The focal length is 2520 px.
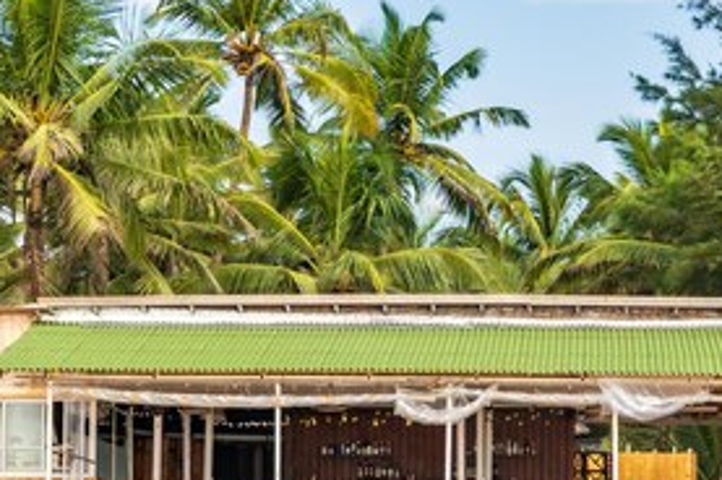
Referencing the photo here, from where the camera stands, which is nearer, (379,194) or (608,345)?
(608,345)

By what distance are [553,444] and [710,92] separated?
569 inches

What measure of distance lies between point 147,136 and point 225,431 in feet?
15.8

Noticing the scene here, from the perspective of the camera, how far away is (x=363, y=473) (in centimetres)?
3176

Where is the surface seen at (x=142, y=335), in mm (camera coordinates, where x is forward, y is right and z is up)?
(30785, -2678, -1164)

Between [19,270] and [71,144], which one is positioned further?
[19,270]

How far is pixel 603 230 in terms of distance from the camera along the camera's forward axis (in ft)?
172

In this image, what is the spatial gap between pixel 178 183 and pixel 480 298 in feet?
23.2

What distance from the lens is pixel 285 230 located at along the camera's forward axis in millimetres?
43292

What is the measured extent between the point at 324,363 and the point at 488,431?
2911mm

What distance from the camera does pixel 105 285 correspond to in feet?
127

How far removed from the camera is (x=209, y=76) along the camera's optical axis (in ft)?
142

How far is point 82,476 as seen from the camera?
100 ft

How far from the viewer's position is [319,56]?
4634cm

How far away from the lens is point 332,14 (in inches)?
1901

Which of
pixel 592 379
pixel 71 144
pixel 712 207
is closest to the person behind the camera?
pixel 592 379

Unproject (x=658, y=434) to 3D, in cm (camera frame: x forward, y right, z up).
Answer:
(5814, 689, -450)

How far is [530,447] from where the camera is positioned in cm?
3164

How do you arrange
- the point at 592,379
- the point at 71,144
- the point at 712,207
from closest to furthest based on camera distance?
the point at 592,379 < the point at 71,144 < the point at 712,207

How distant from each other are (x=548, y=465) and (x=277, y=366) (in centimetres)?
427

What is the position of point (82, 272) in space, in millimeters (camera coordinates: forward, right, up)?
(43622, -4826, -566)

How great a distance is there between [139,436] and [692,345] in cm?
778

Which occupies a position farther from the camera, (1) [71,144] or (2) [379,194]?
(2) [379,194]
